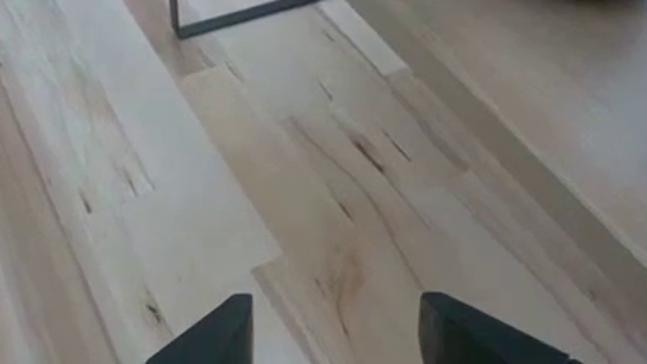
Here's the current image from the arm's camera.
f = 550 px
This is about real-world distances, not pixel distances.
need distance pixel (x=419, y=271) to pixel (x=187, y=344)
23.1 cm
Does pixel (x=619, y=5) appear closer to the camera than pixel (x=187, y=344) in this picture? Yes or no?
no
Could you check which is nearer to the camera, pixel (x=624, y=55) or pixel (x=371, y=325)?
pixel (x=624, y=55)
quick check: pixel (x=224, y=122) or pixel (x=419, y=271) closer to cam?
pixel (x=419, y=271)
What's the camera depth reading for pixel (x=402, y=146)?
35.3 cm
